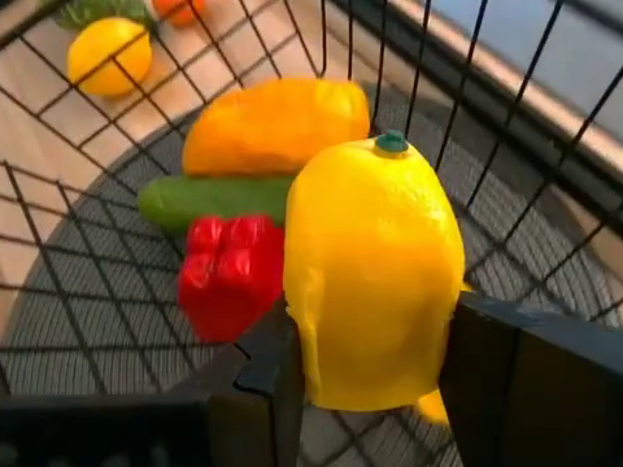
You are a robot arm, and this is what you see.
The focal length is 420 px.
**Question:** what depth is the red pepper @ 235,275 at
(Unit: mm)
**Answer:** I'd estimate 194 millimetres.

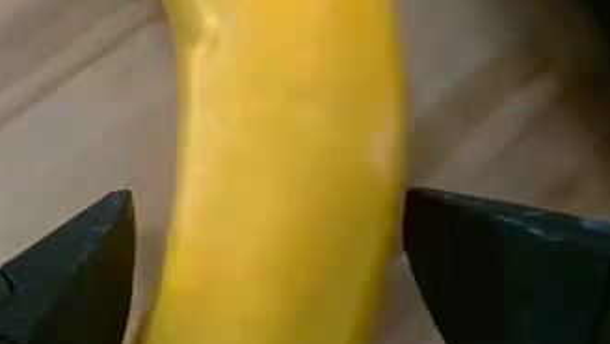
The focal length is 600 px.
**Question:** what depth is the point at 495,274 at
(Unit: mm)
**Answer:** I'd estimate 84 millimetres.

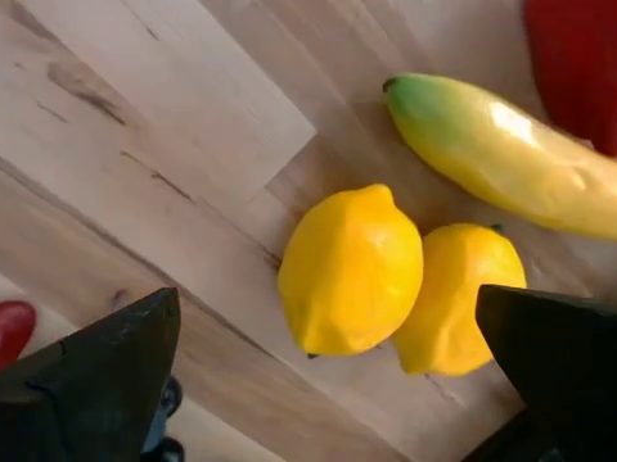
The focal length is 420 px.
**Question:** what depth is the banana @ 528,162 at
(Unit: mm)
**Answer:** I'd estimate 151 millimetres.

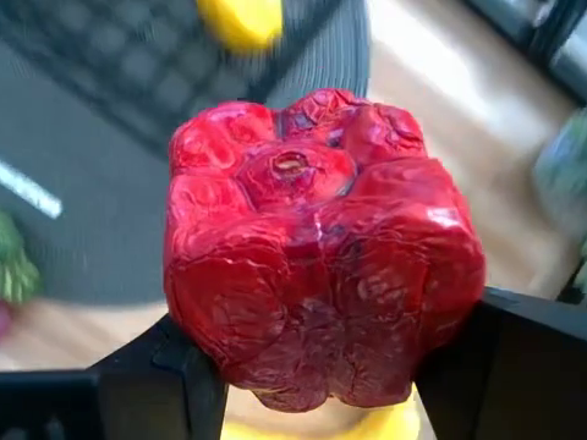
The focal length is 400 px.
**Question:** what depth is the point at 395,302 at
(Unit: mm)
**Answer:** I'd estimate 70 millimetres.

